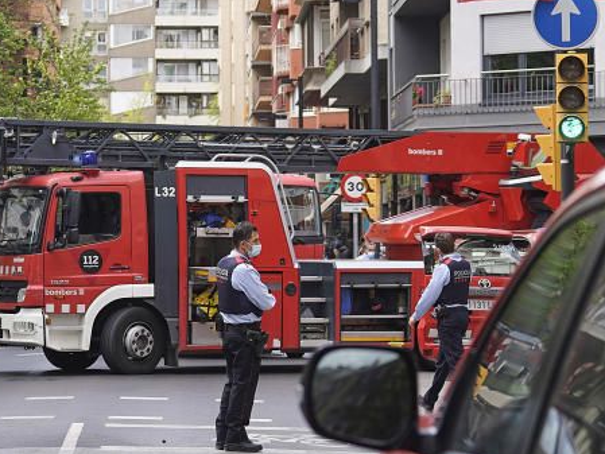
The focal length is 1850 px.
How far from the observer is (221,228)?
25866mm

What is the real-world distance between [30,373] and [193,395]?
478 centimetres

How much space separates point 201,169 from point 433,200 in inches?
188

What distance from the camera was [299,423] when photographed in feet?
59.4

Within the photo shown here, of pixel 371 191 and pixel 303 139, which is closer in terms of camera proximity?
pixel 303 139

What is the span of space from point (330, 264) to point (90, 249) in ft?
11.1

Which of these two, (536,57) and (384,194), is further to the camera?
(384,194)

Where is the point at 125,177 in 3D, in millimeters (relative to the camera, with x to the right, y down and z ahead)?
(-2461, -695, 25779)

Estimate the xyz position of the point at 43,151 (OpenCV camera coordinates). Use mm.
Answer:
(-3978, -1161, 28374)

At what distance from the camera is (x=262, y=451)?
1500 centimetres

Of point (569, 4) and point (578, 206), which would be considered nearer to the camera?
point (578, 206)

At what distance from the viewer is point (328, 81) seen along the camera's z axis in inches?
2381

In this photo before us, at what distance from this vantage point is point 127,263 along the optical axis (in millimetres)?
25404

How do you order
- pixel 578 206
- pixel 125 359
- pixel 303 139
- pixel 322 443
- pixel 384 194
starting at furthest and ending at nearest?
pixel 384 194 > pixel 303 139 > pixel 125 359 > pixel 322 443 > pixel 578 206

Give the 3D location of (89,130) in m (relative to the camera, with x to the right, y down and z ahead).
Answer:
(-3.30, -1.50, 28.62)

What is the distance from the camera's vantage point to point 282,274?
25792 mm

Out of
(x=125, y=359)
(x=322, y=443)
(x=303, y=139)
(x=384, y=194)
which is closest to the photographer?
(x=322, y=443)

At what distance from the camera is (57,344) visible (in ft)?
82.4

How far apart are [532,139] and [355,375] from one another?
2484 cm

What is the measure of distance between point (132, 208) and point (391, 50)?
2275 cm

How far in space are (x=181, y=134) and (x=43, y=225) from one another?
436 cm

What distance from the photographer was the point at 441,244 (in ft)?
63.2

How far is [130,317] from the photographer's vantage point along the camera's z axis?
25265 millimetres
